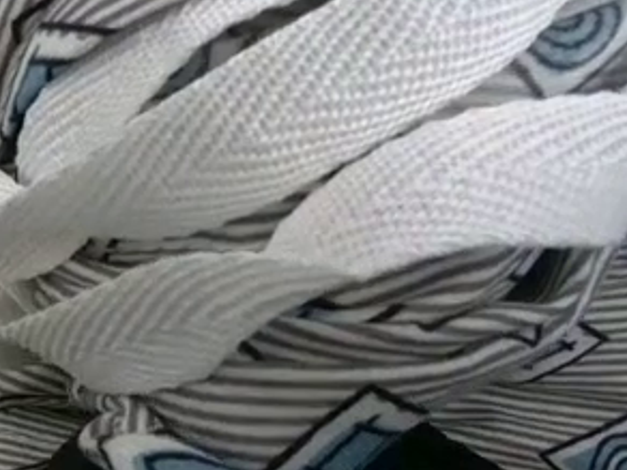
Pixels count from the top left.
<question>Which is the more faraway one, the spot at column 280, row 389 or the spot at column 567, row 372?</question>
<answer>The spot at column 567, row 372 is deeper.</answer>
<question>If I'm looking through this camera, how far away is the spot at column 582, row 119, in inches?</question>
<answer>It's roughly 3.5 inches from the lens.</answer>
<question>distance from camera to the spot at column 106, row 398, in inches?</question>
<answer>It's 3.3 inches away.</answer>
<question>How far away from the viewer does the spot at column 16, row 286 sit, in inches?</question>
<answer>3.5 inches from the camera.</answer>
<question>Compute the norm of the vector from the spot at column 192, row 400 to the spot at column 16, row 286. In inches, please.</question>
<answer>About 1.1 inches apart.</answer>
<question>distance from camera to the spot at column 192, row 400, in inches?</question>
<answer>3.2 inches from the camera.</answer>
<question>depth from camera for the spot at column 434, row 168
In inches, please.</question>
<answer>I'd estimate 3.3 inches.</answer>
